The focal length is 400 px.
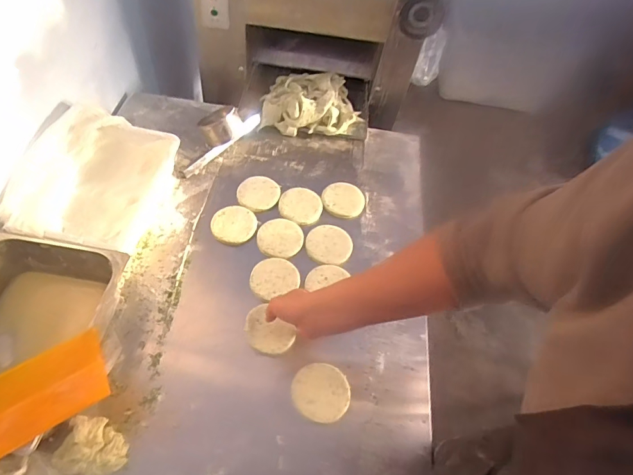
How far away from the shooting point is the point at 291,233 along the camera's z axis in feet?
2.800

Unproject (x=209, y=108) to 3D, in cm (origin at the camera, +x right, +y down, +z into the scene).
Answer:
(-29.9, -36.0, 109.8)

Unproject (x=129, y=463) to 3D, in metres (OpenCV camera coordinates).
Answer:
(-0.287, 0.345, 0.593)

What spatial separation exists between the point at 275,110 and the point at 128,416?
0.769 m

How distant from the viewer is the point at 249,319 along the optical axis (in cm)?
73.1

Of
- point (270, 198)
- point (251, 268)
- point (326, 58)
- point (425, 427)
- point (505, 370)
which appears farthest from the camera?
point (505, 370)

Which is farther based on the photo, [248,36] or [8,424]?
[248,36]

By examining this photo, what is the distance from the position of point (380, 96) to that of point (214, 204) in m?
0.587

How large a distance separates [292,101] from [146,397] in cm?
74.5

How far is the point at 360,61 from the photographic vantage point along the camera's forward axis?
3.984 ft

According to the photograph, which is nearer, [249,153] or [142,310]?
[142,310]

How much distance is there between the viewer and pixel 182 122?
3.459 feet

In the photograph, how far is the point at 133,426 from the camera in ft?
2.030

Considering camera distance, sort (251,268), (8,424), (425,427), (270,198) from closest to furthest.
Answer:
(8,424)
(425,427)
(251,268)
(270,198)

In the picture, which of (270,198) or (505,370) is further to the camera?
(505,370)

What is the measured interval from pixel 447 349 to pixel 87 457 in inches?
51.35

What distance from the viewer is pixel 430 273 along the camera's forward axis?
50.2 centimetres

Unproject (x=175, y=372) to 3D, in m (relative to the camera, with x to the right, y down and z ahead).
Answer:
(-0.249, 0.238, 0.690)

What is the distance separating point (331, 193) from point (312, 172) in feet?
0.286

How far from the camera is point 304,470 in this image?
0.622 meters

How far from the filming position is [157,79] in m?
1.476

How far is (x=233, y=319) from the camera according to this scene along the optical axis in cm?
76.0

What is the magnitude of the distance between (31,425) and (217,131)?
0.675 m
